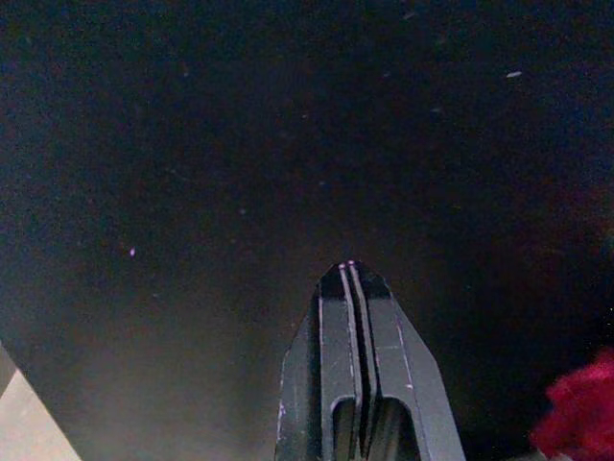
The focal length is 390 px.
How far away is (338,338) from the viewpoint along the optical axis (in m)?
0.078

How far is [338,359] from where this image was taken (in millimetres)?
74

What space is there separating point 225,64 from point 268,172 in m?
0.061

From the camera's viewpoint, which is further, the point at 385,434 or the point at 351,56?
the point at 351,56

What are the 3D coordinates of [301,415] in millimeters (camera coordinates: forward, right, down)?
(67, -1, 32)

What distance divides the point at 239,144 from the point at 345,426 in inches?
6.73

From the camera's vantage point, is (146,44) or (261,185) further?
(261,185)

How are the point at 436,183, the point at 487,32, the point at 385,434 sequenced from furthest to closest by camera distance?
the point at 436,183 → the point at 487,32 → the point at 385,434

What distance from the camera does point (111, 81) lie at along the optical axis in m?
0.197

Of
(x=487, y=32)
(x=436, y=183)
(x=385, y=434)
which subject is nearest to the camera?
(x=385, y=434)

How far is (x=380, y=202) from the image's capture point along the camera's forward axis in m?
0.228

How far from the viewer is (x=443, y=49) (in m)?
0.176

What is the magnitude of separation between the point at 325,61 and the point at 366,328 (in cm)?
14.3

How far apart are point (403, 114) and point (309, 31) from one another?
6.1cm

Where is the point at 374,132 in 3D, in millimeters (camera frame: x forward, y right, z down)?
(202, 36, -51)

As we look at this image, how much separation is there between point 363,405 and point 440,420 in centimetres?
1.3

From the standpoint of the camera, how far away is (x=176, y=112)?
205 millimetres

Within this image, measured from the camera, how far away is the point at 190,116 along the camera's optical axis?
0.205m

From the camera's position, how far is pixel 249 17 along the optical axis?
6.83 inches

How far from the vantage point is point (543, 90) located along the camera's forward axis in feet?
0.605

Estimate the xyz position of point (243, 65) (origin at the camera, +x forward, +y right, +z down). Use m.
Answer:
(0.186, -0.030, -0.079)

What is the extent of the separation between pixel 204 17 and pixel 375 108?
90 mm

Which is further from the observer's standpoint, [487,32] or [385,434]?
[487,32]
